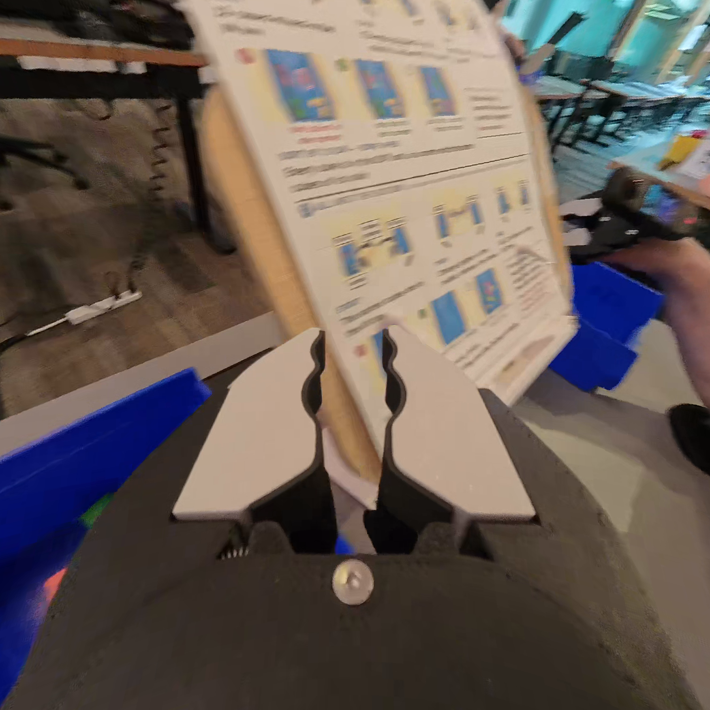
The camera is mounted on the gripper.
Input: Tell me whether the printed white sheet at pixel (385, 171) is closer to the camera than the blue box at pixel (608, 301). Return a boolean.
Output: True
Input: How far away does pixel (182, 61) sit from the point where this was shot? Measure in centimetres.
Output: 106.3
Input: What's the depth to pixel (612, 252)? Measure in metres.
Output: 0.439
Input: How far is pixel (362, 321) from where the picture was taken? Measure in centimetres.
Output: 17.8
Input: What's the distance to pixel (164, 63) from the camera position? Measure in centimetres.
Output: 107.6
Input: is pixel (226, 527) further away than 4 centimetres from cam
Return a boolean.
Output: True
